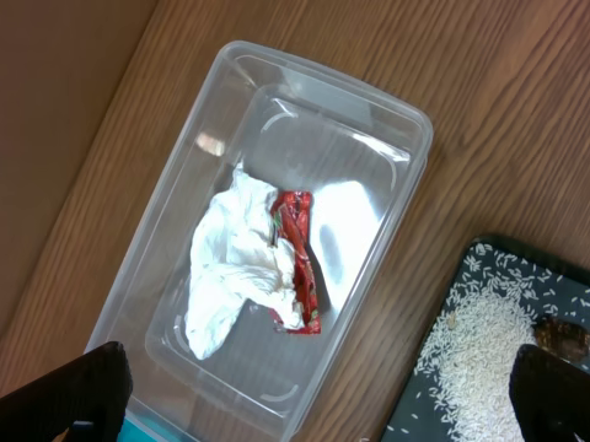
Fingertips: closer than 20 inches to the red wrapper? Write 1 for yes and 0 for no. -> 1
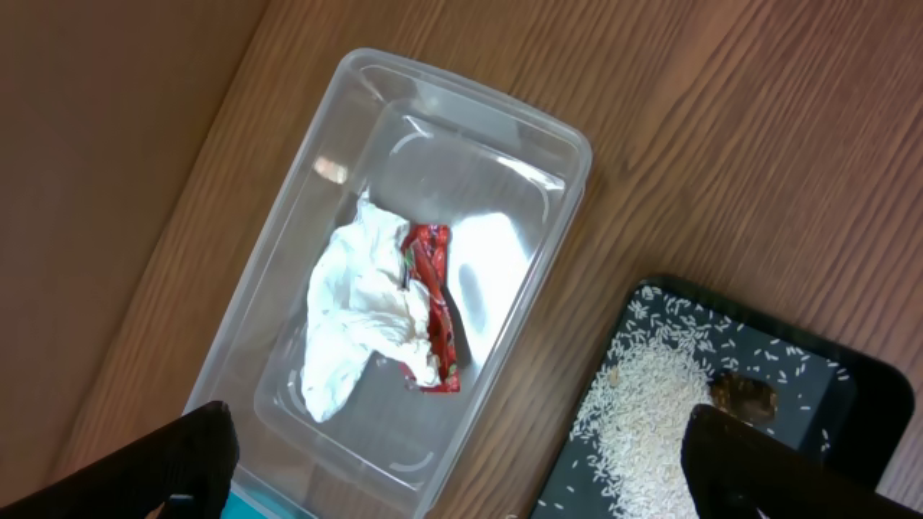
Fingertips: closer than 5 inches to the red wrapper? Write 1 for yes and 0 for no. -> 0
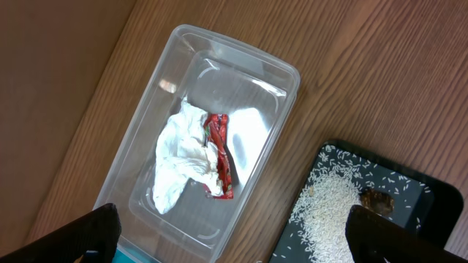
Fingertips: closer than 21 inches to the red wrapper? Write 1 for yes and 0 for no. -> 1
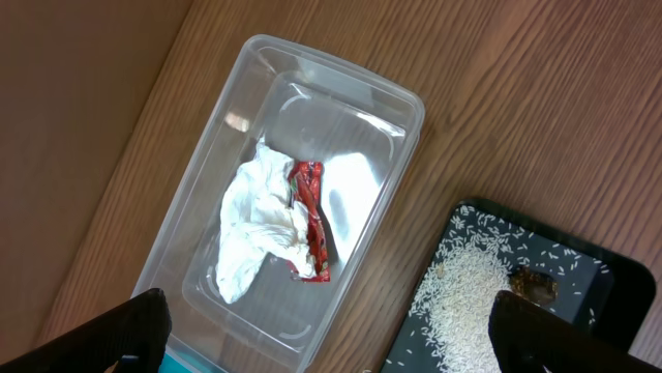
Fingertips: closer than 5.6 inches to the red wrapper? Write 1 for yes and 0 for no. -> 0
